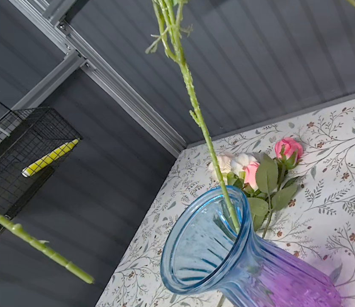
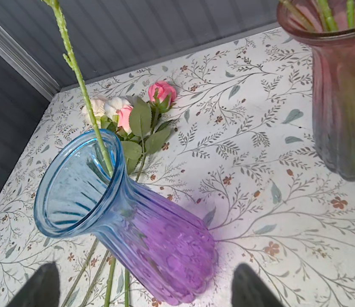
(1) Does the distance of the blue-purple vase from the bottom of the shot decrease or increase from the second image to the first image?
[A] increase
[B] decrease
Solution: B
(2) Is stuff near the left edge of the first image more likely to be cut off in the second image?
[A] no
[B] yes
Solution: B
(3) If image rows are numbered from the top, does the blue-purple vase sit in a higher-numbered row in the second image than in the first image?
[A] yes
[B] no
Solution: B
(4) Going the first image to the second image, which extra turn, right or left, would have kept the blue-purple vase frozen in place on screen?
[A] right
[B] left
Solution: B
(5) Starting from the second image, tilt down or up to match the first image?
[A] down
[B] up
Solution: B
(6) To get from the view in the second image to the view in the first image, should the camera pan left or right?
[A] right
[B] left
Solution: B
